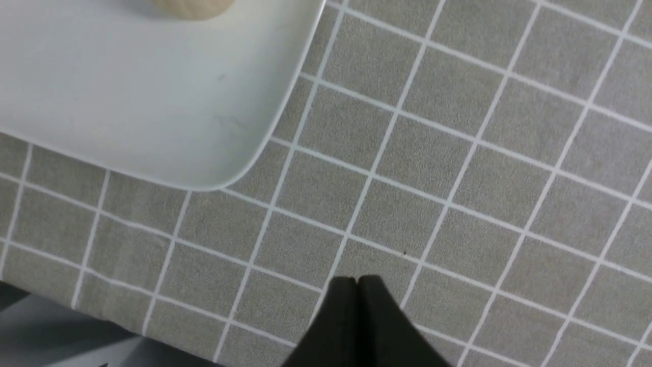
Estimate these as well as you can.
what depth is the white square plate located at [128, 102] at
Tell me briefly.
Looks like 26.0 cm.
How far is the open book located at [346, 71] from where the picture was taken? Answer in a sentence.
I can't find the open book in this picture.
